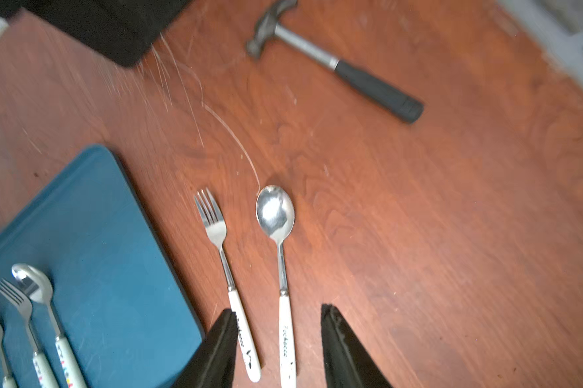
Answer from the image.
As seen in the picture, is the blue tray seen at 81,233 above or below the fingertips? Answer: Above.
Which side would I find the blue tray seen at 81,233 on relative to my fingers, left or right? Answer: Left.
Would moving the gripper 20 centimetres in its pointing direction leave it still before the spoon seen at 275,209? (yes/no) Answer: No.
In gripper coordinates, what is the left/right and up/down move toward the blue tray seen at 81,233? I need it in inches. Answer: Left by 9.8 inches, then down by 2.8 inches.
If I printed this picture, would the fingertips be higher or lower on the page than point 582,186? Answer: Lower.
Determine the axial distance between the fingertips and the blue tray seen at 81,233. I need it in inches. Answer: ~6.3 inches.
